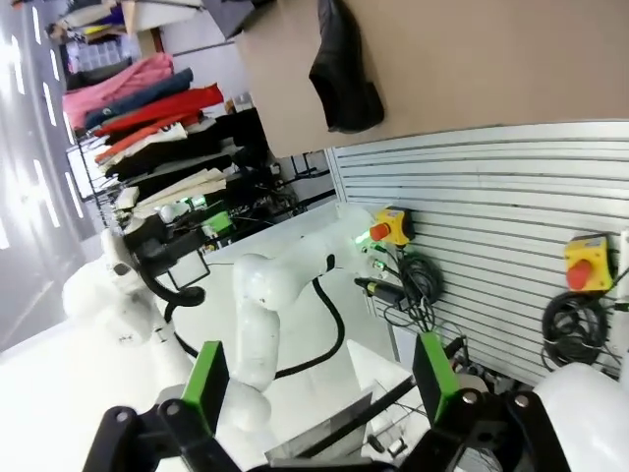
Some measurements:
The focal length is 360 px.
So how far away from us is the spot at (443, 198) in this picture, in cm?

74.0 cm

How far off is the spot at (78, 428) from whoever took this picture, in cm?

117.7 cm

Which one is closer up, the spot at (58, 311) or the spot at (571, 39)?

The spot at (571, 39)

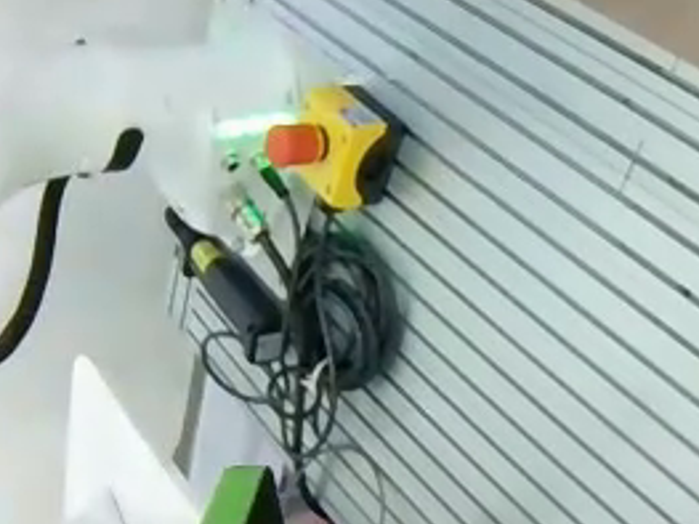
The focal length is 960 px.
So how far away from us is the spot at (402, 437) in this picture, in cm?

86.2 cm

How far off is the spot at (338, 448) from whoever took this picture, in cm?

93.7 cm

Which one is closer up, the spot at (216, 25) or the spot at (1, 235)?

The spot at (216, 25)

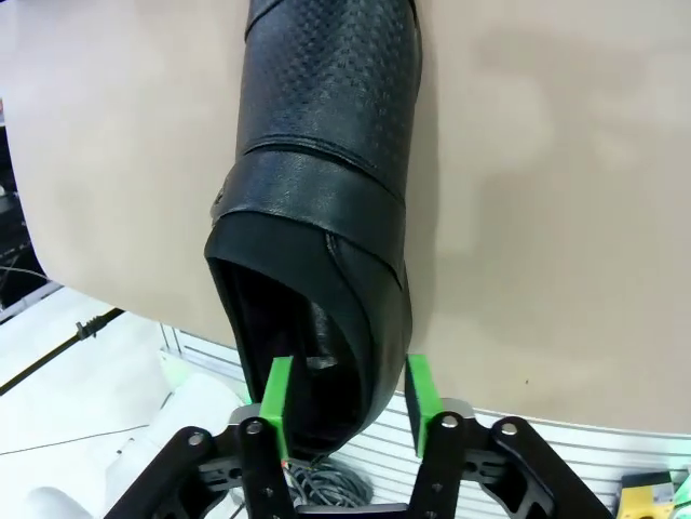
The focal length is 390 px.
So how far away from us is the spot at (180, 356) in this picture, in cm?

60.2 cm

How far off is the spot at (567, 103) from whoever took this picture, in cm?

14.3 cm

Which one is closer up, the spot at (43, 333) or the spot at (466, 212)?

The spot at (466, 212)

